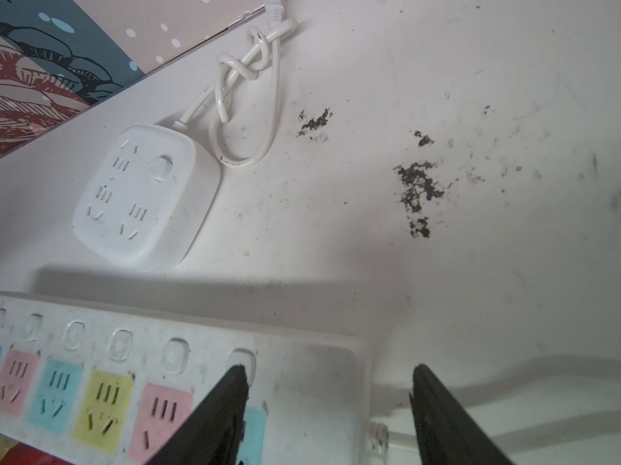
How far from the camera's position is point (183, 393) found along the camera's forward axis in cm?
14.9

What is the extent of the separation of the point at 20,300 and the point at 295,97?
0.256 m

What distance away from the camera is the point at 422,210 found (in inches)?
6.00

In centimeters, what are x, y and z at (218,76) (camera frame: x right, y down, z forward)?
(-7.2, -11.7, 21.3)

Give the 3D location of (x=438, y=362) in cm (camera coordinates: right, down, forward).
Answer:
(6.6, 6.3, 13.1)

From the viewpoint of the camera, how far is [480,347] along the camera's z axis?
12.6cm

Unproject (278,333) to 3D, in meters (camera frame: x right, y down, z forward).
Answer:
(-0.017, 0.051, 0.144)

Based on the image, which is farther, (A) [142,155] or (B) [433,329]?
(A) [142,155]

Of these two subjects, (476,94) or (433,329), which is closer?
(433,329)

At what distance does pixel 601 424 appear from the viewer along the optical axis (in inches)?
4.07

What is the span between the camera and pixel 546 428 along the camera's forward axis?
0.110 m

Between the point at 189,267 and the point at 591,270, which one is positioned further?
the point at 189,267

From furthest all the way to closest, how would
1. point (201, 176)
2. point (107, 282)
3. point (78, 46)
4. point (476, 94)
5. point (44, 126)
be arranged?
point (44, 126) → point (78, 46) → point (107, 282) → point (201, 176) → point (476, 94)

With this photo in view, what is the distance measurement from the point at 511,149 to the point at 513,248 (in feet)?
0.183

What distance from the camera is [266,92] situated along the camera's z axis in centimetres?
22.4

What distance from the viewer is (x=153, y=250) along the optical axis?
0.183 meters

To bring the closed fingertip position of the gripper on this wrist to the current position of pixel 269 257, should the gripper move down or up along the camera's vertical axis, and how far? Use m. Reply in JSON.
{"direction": "up", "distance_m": 0.033}

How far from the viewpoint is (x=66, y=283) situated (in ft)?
0.803

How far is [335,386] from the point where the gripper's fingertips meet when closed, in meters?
0.034

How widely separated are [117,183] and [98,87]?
0.713 ft

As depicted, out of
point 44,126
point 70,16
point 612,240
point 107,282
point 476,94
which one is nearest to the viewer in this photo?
point 612,240

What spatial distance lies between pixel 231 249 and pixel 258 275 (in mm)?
30

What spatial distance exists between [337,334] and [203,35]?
33.6 cm

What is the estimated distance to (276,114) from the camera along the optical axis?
0.204m

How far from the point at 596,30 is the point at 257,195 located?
0.772ft

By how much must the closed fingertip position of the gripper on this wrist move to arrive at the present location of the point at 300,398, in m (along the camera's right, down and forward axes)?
(-0.010, 0.026, 0.033)

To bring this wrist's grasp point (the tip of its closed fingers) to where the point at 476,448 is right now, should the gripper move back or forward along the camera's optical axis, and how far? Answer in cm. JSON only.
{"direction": "back", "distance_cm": 3.7}
